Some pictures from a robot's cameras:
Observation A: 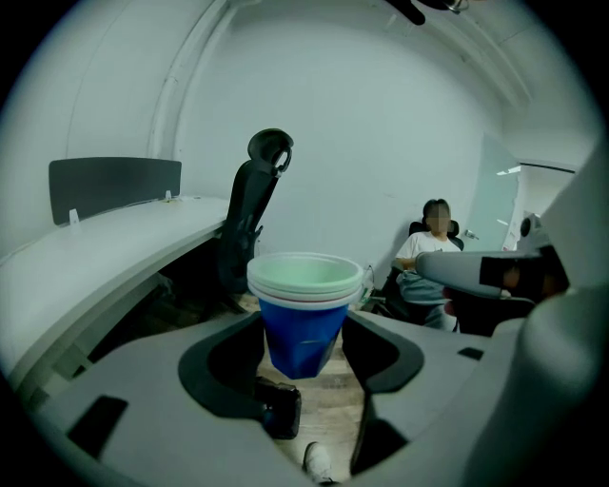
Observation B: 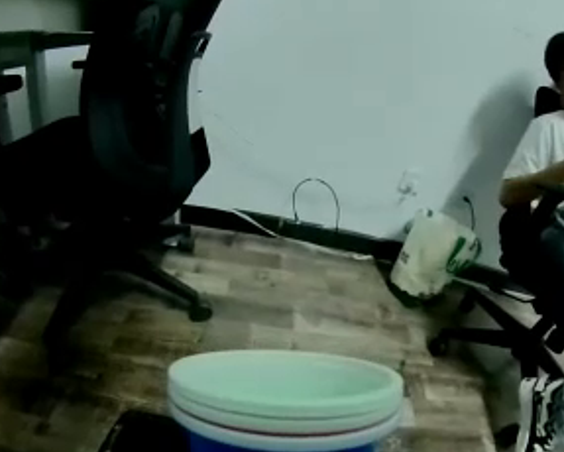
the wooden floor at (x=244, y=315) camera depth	853 mm
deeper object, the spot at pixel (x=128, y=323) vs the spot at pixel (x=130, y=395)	the spot at pixel (x=128, y=323)
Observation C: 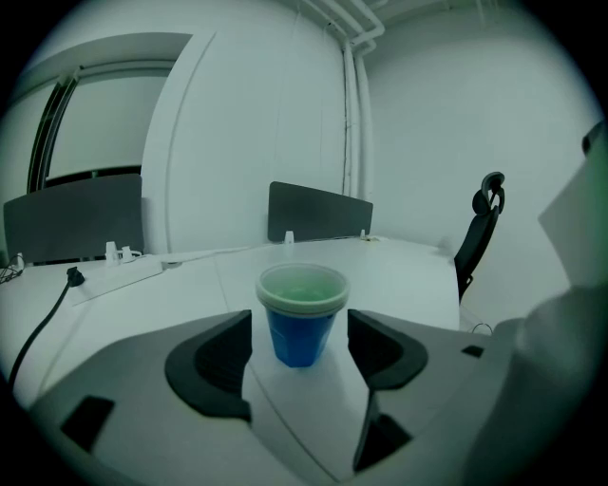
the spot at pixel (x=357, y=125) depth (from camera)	831 mm
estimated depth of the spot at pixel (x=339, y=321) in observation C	177 mm
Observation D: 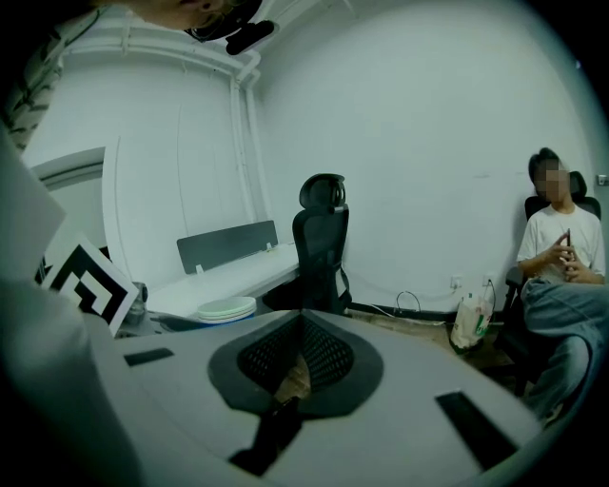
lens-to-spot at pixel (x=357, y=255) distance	1131 mm
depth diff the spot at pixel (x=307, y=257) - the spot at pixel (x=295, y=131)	-514 mm
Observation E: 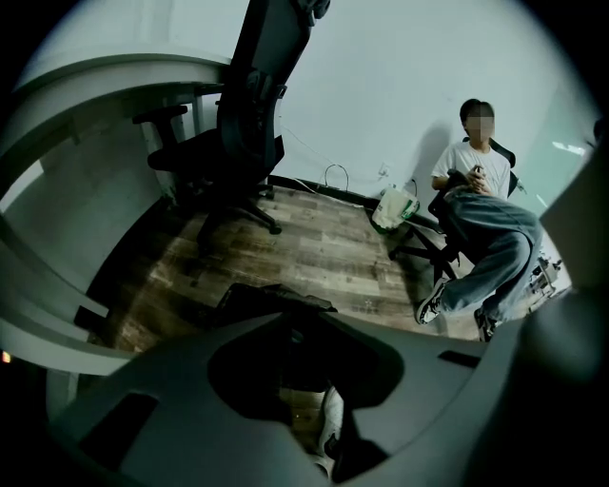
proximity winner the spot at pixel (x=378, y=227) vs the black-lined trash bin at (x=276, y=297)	the black-lined trash bin at (x=276, y=297)
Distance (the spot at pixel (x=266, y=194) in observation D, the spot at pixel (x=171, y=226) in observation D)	867 mm
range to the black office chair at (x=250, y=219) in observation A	801 mm
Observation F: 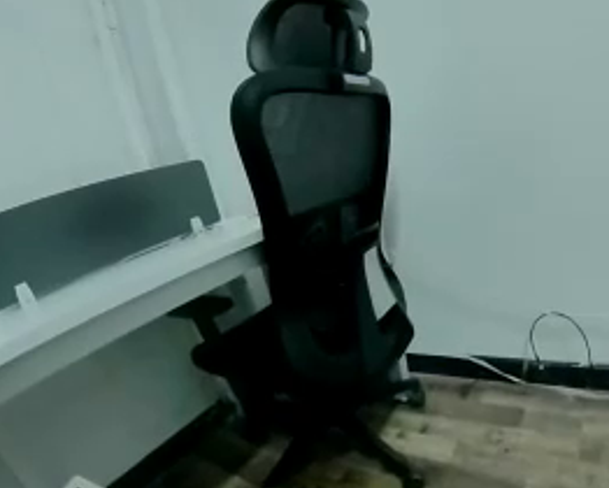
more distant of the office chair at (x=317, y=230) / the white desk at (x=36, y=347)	the office chair
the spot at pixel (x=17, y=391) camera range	360 mm
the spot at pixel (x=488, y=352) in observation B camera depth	914 mm
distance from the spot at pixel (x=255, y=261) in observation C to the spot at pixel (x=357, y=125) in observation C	1129 mm
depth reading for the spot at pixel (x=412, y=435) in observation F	960 mm
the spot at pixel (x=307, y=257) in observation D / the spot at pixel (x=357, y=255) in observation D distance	643 mm
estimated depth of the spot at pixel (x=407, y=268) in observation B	1057 mm
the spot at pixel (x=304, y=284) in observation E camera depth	657 mm
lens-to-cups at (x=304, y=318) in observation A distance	79 mm
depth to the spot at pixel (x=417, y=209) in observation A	1136 mm
